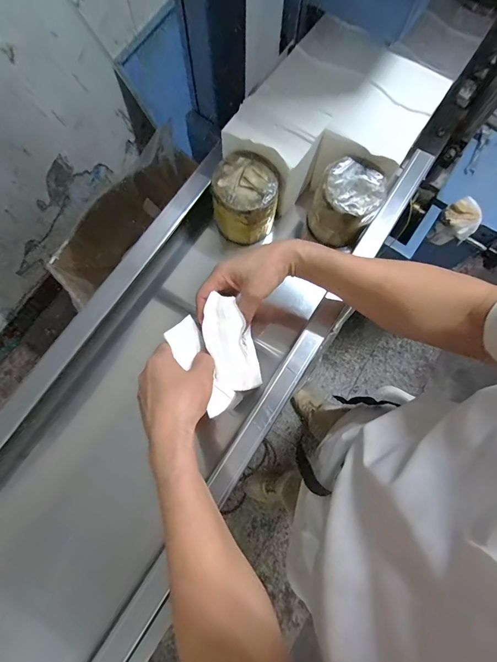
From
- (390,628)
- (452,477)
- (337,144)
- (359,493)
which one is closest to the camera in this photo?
(390,628)

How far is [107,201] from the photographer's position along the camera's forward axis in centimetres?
79.8

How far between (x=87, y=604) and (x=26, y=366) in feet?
3.74

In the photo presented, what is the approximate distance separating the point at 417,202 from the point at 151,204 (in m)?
0.65

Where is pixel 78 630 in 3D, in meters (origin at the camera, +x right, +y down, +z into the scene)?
(-0.312, 0.551, 0.599)

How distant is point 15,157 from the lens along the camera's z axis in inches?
39.71

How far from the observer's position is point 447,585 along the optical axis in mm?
222

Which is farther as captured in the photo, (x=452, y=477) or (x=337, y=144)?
(x=337, y=144)

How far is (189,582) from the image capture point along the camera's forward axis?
25.1cm

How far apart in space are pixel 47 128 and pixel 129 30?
1.444ft

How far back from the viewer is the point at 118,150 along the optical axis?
1313 mm

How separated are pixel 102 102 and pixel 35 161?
0.31 meters

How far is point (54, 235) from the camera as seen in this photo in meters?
1.26

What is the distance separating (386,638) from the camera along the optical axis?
233 millimetres

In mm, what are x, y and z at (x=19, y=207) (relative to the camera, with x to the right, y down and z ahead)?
(-776, -417, 1106)

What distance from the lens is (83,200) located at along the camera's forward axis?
128.8 cm

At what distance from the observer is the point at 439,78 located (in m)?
0.48

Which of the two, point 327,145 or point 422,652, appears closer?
point 422,652

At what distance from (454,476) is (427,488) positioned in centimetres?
2.6

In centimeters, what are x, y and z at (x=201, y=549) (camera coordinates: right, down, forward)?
(-3.7, 17.1, 25.4)

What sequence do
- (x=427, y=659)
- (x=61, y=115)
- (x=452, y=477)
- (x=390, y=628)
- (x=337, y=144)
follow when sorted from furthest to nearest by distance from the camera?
(x=61, y=115) → (x=337, y=144) → (x=452, y=477) → (x=390, y=628) → (x=427, y=659)

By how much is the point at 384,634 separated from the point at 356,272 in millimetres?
319

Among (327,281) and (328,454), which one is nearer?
(327,281)
